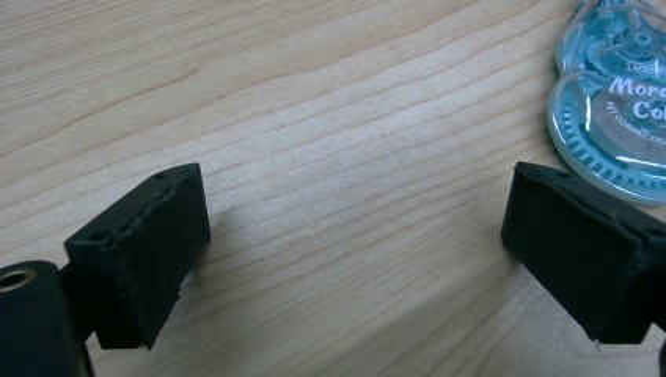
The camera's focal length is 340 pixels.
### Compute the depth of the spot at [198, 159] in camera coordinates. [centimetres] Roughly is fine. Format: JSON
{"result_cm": 11}

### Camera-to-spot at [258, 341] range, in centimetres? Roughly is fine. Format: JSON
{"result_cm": 9}

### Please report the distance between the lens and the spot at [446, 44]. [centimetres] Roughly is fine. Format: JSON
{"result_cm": 13}

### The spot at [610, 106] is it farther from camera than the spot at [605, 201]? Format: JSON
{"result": true}

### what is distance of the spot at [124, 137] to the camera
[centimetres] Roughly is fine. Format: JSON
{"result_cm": 11}

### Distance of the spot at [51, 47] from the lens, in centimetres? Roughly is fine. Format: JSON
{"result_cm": 13}

